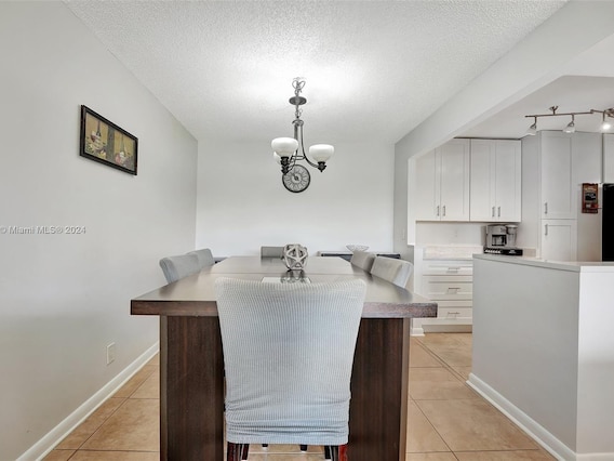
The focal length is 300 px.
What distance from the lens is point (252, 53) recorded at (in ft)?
6.60

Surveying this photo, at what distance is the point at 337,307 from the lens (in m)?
0.87

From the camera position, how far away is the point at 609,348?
152cm

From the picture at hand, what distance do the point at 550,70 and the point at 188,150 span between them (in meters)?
3.46

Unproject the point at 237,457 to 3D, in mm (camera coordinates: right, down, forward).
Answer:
(-244, 784, 1030)

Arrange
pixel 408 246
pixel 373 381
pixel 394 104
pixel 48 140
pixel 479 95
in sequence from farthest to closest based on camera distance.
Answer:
1. pixel 408 246
2. pixel 394 104
3. pixel 479 95
4. pixel 48 140
5. pixel 373 381

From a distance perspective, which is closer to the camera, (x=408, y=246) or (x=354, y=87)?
(x=354, y=87)

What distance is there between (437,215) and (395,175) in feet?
2.57

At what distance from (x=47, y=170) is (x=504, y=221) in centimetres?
454

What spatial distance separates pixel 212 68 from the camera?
2.21m

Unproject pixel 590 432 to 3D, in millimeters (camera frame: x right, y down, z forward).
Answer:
(1369, 977, 1526)

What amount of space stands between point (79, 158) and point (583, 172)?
16.0 feet

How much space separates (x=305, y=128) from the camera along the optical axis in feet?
12.0

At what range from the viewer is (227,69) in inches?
87.6

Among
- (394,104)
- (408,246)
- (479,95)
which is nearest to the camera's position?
(479,95)

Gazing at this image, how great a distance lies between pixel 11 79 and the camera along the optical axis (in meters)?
1.27

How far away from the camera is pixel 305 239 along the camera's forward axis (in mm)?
4195

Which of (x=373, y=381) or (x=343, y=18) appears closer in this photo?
(x=373, y=381)

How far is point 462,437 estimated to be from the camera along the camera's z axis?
175 cm

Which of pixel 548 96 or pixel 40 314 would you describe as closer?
pixel 40 314

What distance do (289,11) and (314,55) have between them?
1.41 ft

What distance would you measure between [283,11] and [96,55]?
1.22 m

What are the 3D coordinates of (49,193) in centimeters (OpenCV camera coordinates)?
(-134, -19, 150)
